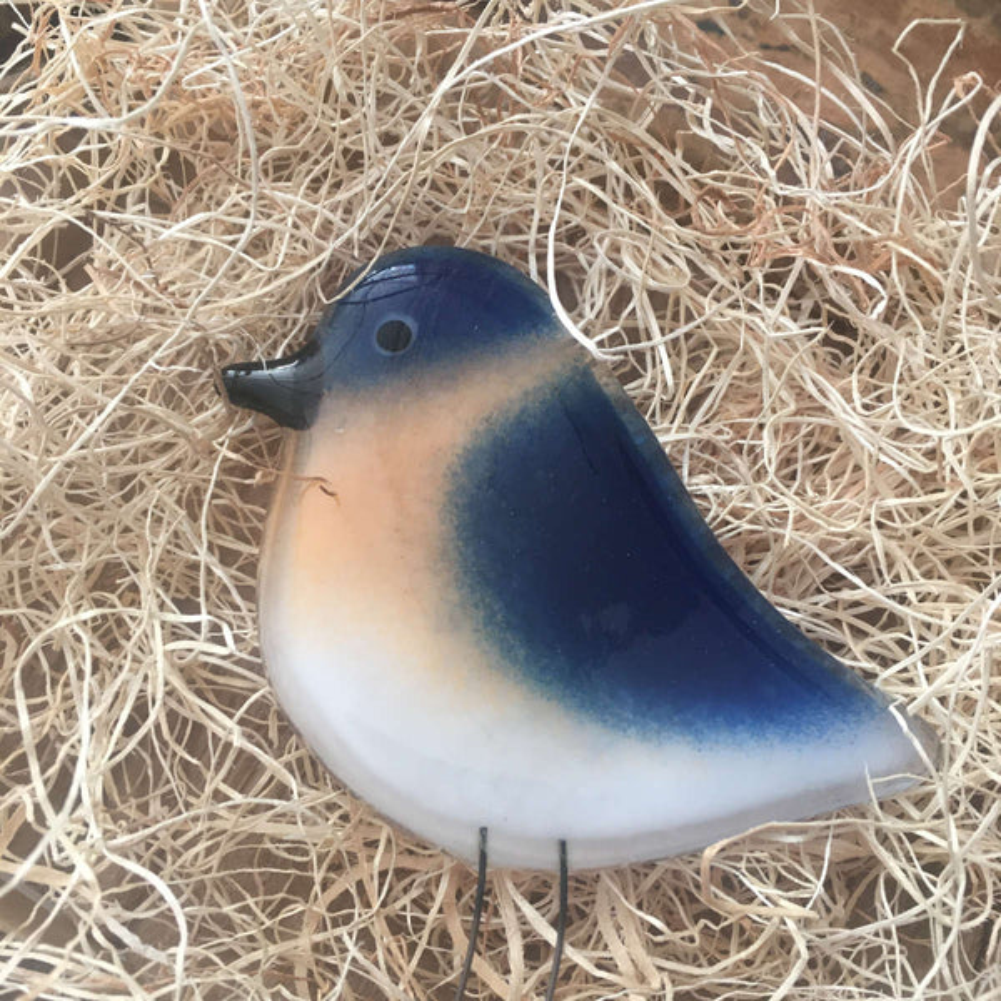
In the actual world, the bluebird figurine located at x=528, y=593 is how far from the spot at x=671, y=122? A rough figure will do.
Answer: 7 cm
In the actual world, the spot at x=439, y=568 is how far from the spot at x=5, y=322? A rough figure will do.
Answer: 7 cm
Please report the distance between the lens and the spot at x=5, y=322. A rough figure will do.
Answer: 21 cm
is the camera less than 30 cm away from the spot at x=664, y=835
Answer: yes
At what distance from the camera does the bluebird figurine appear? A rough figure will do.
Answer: 20 cm
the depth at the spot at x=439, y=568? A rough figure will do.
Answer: 20 cm
